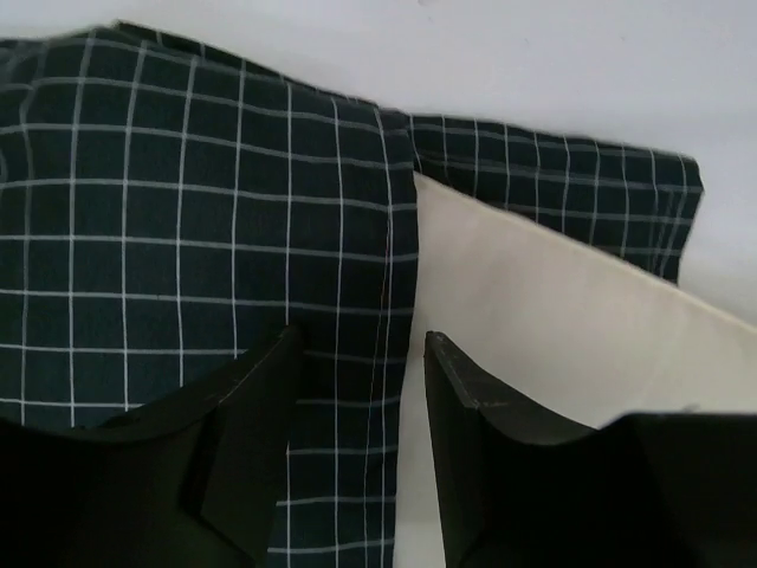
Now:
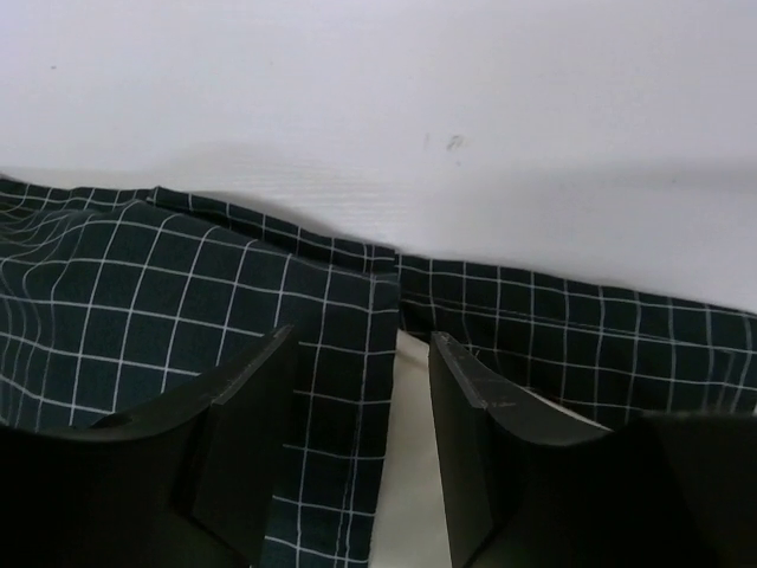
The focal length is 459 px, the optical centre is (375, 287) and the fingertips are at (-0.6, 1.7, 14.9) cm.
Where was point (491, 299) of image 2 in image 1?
[469, 151]
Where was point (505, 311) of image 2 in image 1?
[483, 161]
